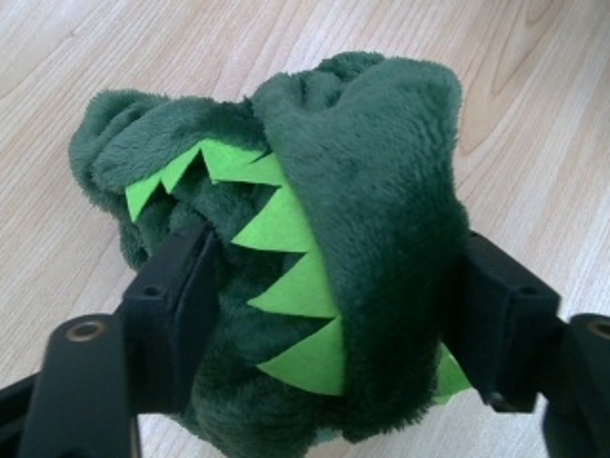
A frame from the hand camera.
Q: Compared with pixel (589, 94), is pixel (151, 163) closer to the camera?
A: yes
